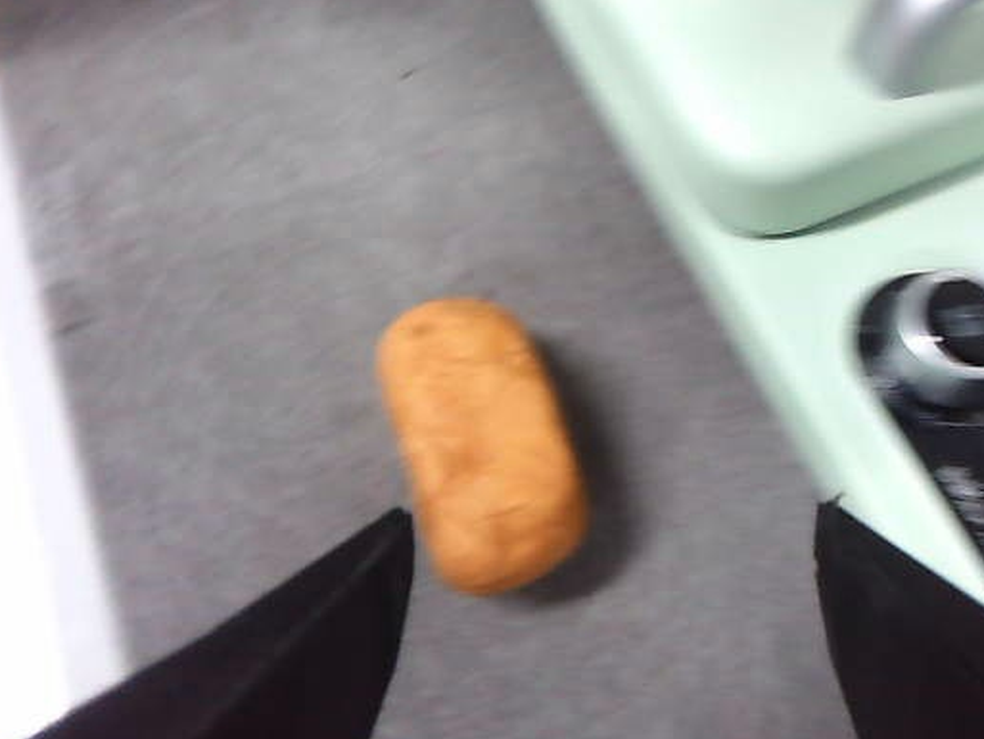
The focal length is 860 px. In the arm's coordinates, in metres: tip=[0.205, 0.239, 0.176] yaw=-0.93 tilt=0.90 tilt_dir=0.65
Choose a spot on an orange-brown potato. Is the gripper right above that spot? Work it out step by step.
Orange-brown potato: pixel (478, 440)
Going straight down, the gripper lands at: (613, 690)
Error right in the picture ≈ -0.038 m
Error up in the picture ≈ 0.057 m
Picture right, in the arm's axes = (cos(yaw), sin(yaw)) = (cos(-0.93), sin(-0.93)) = (0.598, -0.802)
Picture up, in the arm's axes = (-sin(yaw), cos(yaw)) = (0.802, 0.598)
Move = error right × picture right + error up × picture up = -0.038 × (0.598, -0.802) + 0.057 × (0.802, 0.598) = (0.023, 0.065) m
New position = tip + move = (0.205, 0.239) + (0.023, 0.065) = (0.228, 0.304) m
Distance to move = √(0.023² + 0.065²) = 0.069 m
Lined up (within 0.02 m)? 0.069 ≥ 0.02, so no
